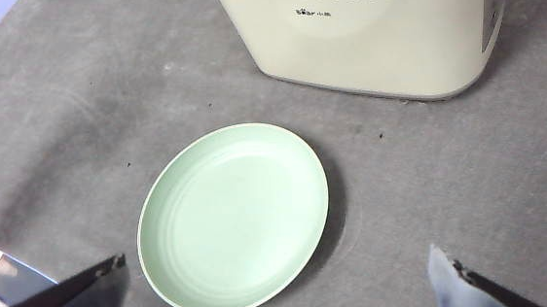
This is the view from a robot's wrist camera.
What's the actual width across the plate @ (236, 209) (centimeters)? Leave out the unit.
19.6

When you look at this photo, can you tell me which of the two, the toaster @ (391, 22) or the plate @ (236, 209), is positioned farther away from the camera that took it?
plate

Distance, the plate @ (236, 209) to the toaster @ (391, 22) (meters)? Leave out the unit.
0.224

